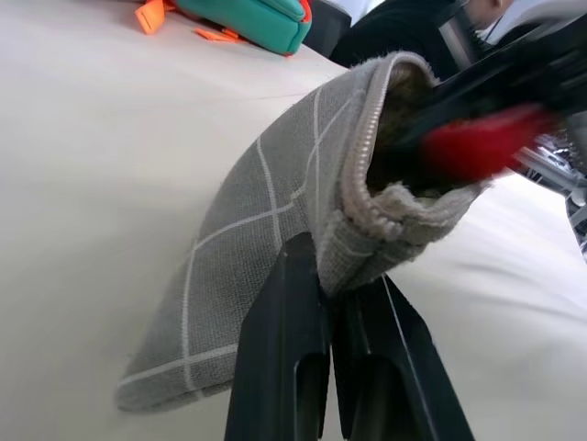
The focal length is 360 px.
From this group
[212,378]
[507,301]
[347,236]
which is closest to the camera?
[347,236]

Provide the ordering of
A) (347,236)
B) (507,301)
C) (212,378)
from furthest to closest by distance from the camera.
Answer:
(507,301) > (212,378) > (347,236)

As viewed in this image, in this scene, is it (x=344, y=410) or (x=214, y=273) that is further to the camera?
(x=214, y=273)

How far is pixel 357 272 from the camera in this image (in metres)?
0.063

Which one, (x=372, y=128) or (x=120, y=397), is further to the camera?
(x=120, y=397)

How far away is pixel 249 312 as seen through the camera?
64 millimetres

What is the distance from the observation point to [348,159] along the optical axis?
0.065 m

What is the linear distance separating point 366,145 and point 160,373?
7.7 cm

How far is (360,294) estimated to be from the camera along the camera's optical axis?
0.214ft

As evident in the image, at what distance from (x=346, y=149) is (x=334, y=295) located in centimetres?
2.8

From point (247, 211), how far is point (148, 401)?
6.0 cm

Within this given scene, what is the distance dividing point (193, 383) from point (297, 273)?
0.151 ft

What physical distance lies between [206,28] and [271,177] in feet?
1.681

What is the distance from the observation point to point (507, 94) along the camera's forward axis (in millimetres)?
113

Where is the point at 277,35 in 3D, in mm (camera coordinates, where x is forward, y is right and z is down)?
(540, -23, -281)

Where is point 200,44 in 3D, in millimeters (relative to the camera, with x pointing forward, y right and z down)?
(474, -123, -235)

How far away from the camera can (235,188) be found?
0.414 feet

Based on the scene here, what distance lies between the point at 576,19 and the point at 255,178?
10.8 cm

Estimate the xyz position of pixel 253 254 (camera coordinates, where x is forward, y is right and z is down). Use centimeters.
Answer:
(10.2, -1.1, 0.9)

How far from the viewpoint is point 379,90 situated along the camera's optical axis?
8.1cm

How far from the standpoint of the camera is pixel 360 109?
82 mm

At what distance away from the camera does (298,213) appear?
10.2cm

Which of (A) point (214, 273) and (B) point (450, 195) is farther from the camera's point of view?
(A) point (214, 273)
